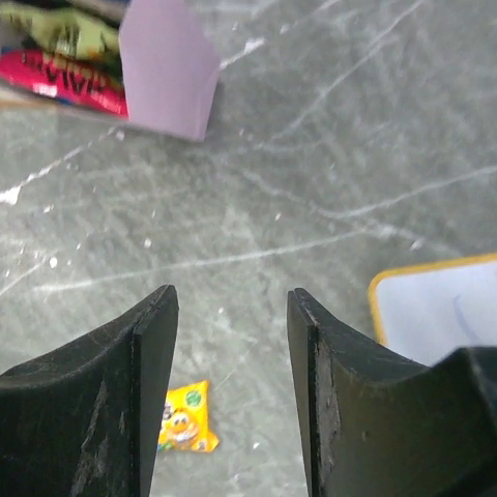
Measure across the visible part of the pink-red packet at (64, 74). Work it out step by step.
Actual size: about 2.8 cm
Opposite edges: (57, 98), (69, 59)
Size in pixels = sqrt((69 - 57)^2 + (98 - 59)^2) = 41 px
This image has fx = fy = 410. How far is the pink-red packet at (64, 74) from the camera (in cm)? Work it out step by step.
Depth = focal length * actual size / size in pixels = 410 * 2.8 / 41 = 28.0 cm
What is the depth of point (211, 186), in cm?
40.6
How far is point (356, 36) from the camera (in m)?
0.42
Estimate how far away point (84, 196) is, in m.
0.40
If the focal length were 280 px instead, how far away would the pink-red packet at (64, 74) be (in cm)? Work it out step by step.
Depth = focal length * actual size / size in pixels = 280 * 2.8 / 41 = 19.1 cm
